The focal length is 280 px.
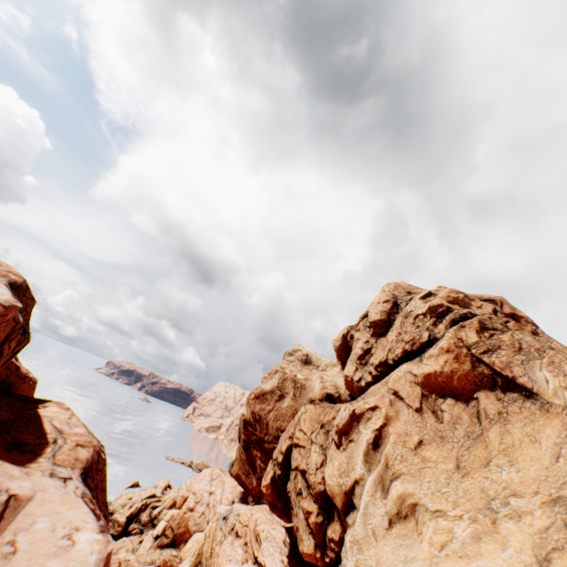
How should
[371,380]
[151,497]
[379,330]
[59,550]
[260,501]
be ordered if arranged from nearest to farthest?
[59,550]
[371,380]
[379,330]
[260,501]
[151,497]

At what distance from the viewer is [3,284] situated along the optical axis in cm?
2009

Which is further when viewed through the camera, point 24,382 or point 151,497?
point 151,497

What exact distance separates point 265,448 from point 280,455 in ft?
40.2

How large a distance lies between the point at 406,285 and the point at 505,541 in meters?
21.3

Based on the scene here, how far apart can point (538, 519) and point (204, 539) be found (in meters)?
36.7

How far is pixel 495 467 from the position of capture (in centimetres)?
1345

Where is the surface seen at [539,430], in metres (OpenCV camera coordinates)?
(13.13, 7.50, 14.51)

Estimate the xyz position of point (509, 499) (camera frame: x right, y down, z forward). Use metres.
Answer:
(9.54, 9.10, 11.95)

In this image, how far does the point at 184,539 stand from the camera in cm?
3500

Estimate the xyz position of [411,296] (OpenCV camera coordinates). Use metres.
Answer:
(11.50, 1.15, 25.47)

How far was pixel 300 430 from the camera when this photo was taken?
20.2m

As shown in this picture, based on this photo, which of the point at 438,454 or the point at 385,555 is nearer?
the point at 385,555

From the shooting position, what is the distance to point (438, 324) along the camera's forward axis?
20.9 meters

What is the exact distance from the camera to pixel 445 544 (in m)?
10.7

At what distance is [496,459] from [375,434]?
5.66 m

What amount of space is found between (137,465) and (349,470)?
7066cm

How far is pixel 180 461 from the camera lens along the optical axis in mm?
79938

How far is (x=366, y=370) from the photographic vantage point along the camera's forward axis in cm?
2241

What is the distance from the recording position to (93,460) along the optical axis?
61.3ft

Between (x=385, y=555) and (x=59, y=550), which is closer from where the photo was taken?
(x=385, y=555)

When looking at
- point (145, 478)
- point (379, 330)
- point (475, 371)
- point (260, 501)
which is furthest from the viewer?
point (145, 478)

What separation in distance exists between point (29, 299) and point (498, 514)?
1340 inches
